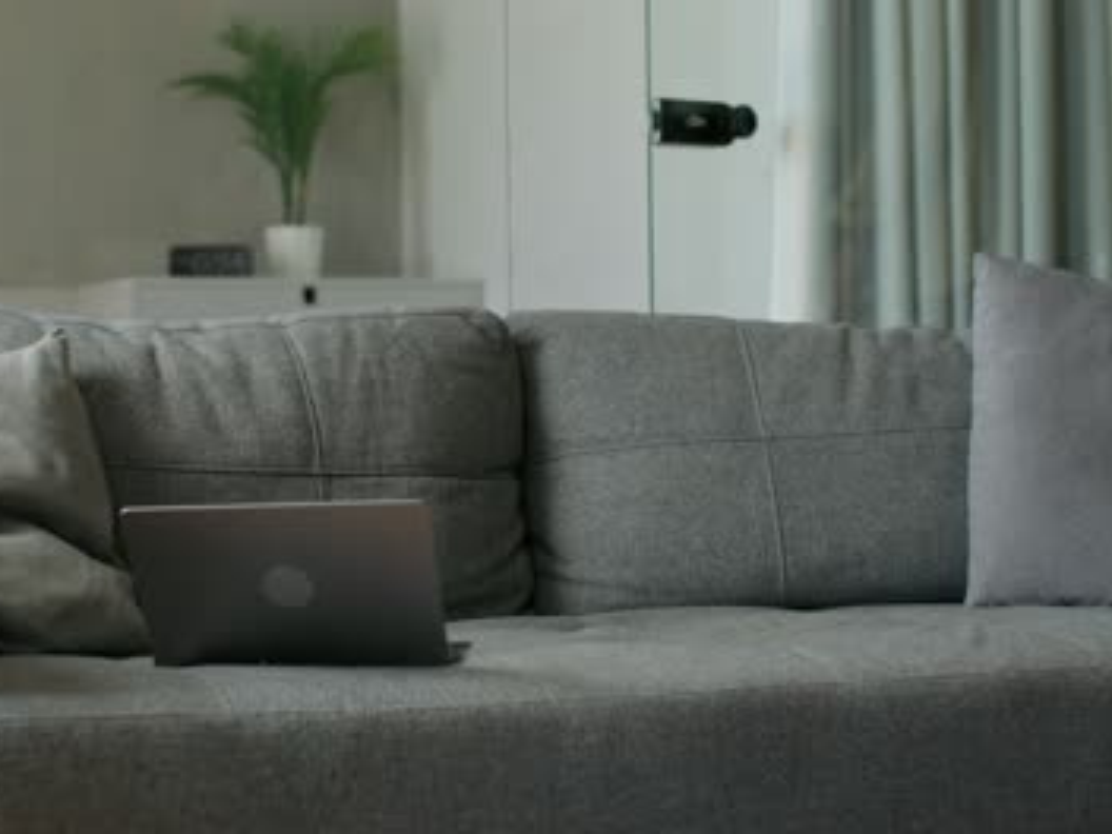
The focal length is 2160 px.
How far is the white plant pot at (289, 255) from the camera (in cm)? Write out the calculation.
Endpoints: (262, 249), (324, 249)
Physical span ~ 15.8 cm
Span in the image = 324 - 262 = 62 px
Distance from the camera = focal length * physical span / span in the image = 2160 * 15.8 / 62 = 550.5 cm
